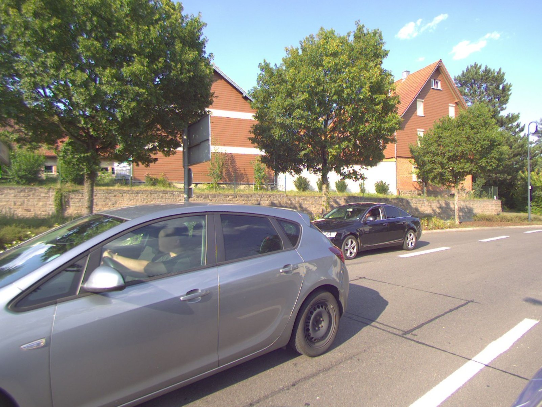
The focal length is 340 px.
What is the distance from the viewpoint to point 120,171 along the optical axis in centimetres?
2214

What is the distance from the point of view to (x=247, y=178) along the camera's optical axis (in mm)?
25266

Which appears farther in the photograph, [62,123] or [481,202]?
[481,202]

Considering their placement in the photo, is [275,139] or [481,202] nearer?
[275,139]

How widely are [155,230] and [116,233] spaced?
0.82 ft

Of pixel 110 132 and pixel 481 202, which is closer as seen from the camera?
pixel 110 132

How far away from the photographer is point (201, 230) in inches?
108

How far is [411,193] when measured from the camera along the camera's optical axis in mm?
30662

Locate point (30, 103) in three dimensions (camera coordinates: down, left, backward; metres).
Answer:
(-2.48, 6.22, -8.92)

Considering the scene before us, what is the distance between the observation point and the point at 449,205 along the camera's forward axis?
92.6 feet

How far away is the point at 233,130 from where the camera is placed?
81.7 feet

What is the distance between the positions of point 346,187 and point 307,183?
12.4ft

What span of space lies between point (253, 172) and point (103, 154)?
48.2ft

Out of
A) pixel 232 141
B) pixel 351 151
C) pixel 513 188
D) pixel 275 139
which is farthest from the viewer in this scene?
pixel 513 188

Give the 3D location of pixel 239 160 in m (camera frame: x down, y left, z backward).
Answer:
(-3.03, 2.35, -25.05)

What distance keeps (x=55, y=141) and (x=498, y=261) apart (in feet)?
46.6

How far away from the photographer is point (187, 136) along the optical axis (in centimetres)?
1165

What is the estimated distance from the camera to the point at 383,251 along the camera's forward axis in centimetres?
999

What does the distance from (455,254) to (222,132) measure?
61.4ft

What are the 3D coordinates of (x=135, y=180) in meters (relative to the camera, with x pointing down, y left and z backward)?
(-1.46, 8.88, -22.35)

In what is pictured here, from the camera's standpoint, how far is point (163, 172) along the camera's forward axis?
23084 millimetres

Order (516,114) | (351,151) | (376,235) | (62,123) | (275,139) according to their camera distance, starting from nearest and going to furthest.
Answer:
(376,235) → (62,123) → (275,139) → (351,151) → (516,114)

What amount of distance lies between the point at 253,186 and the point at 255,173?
39.5 inches
